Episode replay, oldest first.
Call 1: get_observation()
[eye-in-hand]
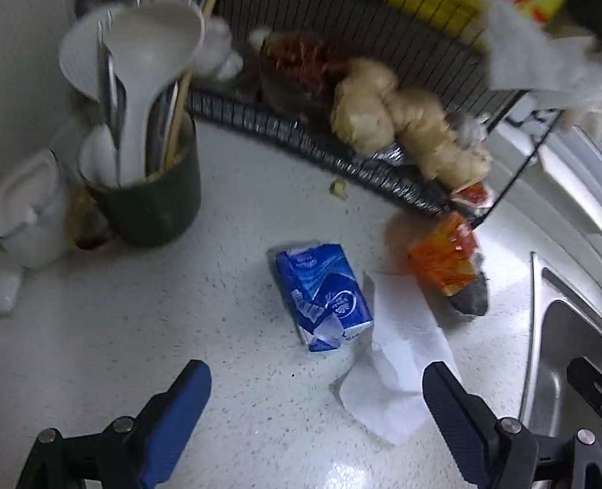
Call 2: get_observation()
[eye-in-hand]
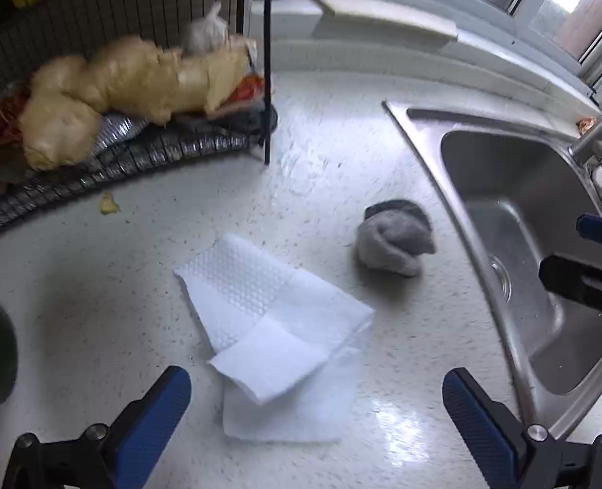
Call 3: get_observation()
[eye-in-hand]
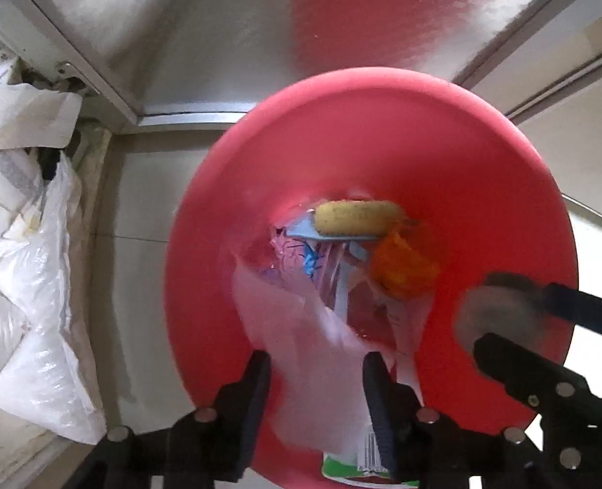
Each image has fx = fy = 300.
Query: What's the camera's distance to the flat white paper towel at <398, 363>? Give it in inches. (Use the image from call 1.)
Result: Approximately 8.4 inches
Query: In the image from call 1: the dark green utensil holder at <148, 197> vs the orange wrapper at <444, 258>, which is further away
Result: The orange wrapper
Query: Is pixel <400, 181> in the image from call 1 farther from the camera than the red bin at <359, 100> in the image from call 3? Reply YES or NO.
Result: YES
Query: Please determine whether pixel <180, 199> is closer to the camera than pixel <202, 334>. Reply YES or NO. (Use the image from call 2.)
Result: NO
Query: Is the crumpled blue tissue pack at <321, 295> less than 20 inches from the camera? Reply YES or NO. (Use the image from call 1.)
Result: YES
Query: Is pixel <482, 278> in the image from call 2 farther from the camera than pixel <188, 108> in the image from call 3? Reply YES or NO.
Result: NO
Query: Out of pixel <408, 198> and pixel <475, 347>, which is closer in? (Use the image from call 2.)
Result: Pixel <475, 347>
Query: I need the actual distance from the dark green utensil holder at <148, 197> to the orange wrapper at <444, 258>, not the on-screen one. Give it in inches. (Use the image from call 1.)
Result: Approximately 8.9 inches
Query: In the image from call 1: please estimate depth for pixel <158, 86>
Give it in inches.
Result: Approximately 5.4 inches
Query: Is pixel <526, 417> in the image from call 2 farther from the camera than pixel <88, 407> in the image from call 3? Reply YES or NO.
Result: NO
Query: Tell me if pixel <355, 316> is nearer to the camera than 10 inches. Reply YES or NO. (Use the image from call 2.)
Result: YES
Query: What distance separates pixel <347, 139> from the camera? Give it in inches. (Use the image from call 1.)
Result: Approximately 8.2 inches
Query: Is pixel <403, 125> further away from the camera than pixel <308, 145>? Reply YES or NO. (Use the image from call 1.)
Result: NO
